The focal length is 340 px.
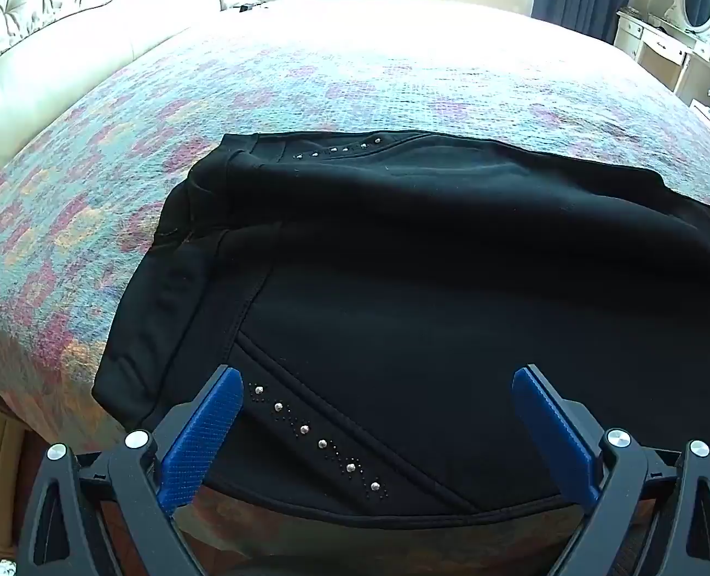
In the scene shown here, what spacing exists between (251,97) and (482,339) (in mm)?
458

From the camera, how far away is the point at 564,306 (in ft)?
0.69

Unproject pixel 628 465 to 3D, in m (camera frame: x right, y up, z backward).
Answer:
(0.064, -0.043, -0.051)

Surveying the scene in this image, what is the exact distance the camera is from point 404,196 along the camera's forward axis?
0.24 m

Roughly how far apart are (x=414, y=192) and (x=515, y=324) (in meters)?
0.12

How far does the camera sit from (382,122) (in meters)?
0.36

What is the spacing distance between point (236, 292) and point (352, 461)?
132 millimetres

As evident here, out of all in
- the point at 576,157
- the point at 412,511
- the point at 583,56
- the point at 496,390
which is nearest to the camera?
the point at 412,511

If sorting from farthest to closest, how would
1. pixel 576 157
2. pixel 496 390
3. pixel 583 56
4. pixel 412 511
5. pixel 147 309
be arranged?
pixel 583 56 → pixel 576 157 → pixel 147 309 → pixel 496 390 → pixel 412 511

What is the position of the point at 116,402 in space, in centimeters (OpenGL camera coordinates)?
(-15.9, -7.6, -17.2)

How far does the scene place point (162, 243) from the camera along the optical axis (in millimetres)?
253

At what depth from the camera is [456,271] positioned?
0.23m

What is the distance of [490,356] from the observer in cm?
19.1

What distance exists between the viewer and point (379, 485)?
152mm

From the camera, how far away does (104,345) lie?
0.697ft

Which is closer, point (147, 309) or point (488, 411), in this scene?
point (488, 411)

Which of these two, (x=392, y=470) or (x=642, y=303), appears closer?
(x=392, y=470)

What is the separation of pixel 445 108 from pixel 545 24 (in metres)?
1.20

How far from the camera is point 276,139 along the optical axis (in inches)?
13.14

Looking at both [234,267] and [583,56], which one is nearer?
[234,267]

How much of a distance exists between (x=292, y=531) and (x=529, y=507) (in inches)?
5.28

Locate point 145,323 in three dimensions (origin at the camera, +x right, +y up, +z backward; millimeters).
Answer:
(-151, -26, -208)

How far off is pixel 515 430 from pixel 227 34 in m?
1.09
